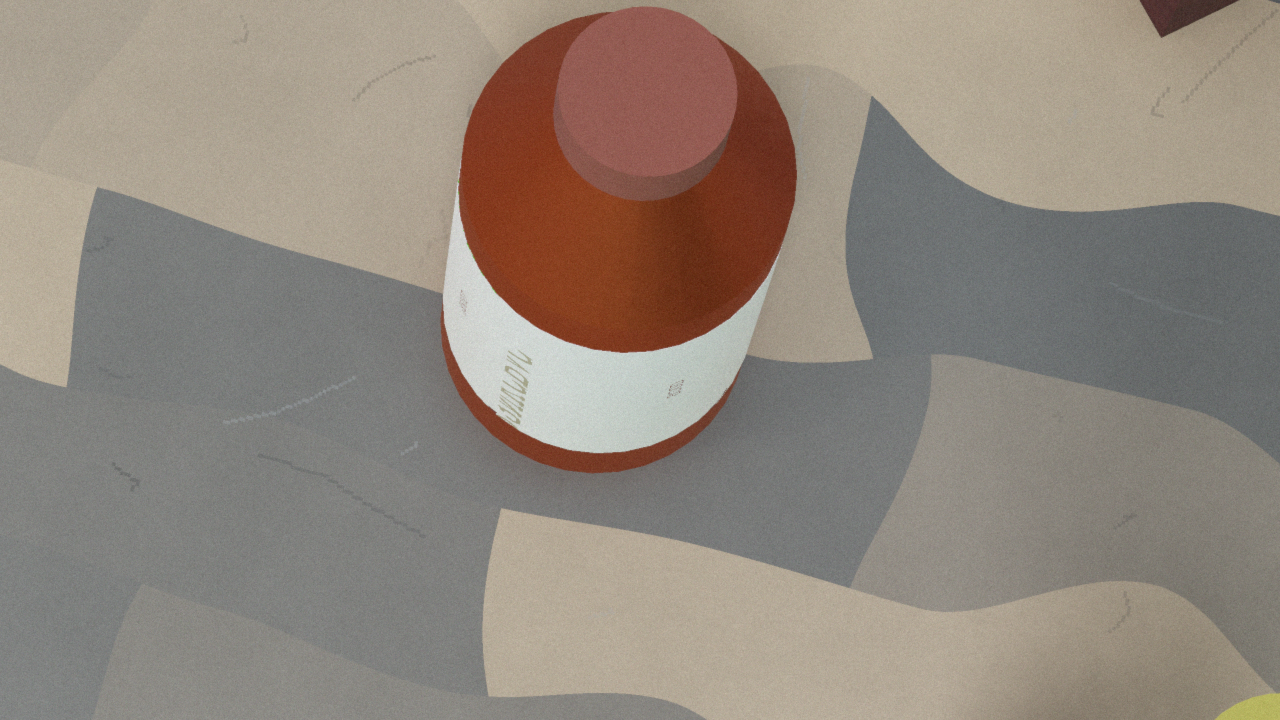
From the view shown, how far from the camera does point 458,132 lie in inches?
40.23

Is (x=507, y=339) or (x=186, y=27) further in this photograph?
(x=186, y=27)

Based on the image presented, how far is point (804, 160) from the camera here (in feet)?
3.37

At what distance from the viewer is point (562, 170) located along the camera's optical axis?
0.90m

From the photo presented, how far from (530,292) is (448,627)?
103mm

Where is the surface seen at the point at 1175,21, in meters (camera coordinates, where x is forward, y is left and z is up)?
(1.031, -0.104, 0.066)

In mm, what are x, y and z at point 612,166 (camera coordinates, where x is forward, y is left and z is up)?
(878, 5, 32)

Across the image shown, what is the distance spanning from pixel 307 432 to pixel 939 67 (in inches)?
5.65

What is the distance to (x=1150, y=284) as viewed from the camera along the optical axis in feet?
3.36

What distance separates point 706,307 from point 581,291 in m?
0.02

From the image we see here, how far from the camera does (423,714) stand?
3.246ft

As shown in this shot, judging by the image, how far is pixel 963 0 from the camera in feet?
3.40

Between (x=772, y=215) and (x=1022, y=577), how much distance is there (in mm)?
122

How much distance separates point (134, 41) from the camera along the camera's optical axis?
1022 mm

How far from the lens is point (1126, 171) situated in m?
1.03

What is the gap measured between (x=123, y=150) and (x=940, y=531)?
0.17 metres

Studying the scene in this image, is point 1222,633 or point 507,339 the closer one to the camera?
point 507,339

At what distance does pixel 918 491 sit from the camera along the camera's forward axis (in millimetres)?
1009

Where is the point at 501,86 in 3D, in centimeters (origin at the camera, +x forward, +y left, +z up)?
(91.9, 2.4, 4.7)

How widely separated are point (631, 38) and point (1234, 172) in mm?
189
